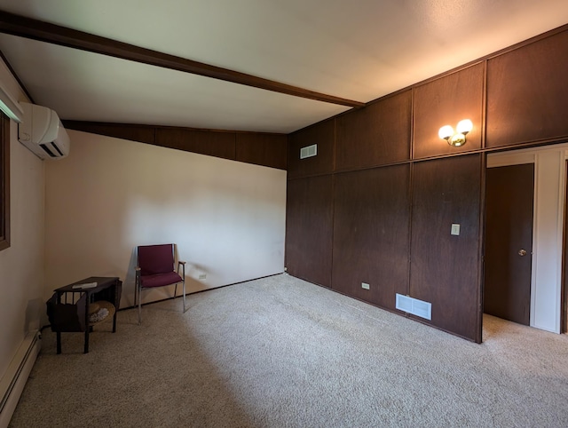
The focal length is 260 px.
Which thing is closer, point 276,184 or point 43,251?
point 43,251

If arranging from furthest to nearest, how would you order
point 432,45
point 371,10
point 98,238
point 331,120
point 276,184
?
1. point 276,184
2. point 331,120
3. point 98,238
4. point 432,45
5. point 371,10

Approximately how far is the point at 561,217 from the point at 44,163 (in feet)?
19.5

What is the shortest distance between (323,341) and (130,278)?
263 centimetres

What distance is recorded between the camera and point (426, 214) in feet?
9.80

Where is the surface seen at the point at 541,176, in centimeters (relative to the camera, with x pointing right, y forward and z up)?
(310, 307, 45)

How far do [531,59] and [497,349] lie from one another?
2.72 meters

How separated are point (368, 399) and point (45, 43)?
3.34 metres

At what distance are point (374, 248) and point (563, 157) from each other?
232cm

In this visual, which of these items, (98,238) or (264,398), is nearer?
(264,398)

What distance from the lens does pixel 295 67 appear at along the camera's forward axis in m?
2.43

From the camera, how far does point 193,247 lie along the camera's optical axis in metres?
4.00

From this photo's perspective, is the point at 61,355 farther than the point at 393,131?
No

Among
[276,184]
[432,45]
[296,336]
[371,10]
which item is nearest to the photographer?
[371,10]

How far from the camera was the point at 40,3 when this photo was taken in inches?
58.1

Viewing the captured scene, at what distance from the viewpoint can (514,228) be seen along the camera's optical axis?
3293 millimetres

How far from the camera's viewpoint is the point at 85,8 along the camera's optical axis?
154 centimetres

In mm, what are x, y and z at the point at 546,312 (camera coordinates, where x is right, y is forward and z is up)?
(3078, 2998, -1151)

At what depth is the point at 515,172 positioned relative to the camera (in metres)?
3.29

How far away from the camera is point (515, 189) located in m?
3.29

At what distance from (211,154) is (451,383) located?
403 cm

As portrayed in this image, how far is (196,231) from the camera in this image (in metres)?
4.03

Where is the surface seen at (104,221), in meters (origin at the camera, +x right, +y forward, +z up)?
(-2.30, 3.27, -0.10)
